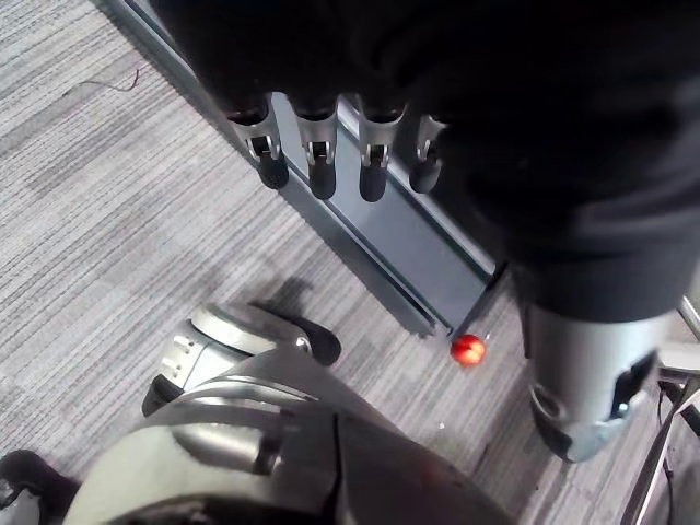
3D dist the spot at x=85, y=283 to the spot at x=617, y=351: 24.3 inches
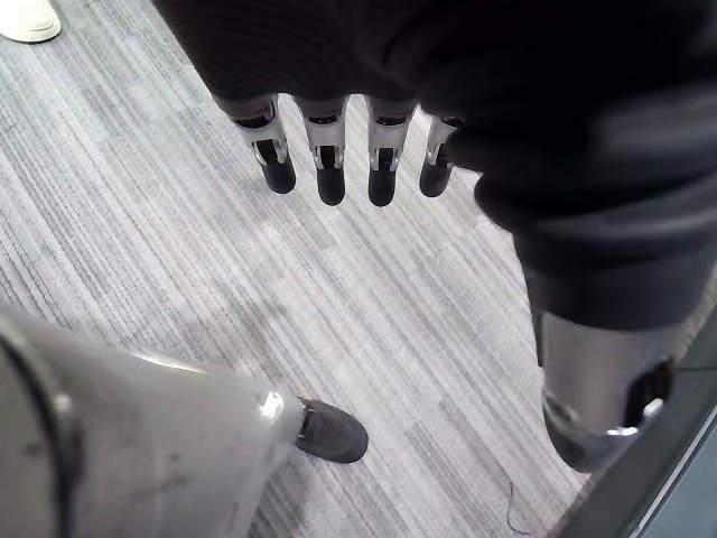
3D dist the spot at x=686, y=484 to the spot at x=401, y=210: 23.8 inches
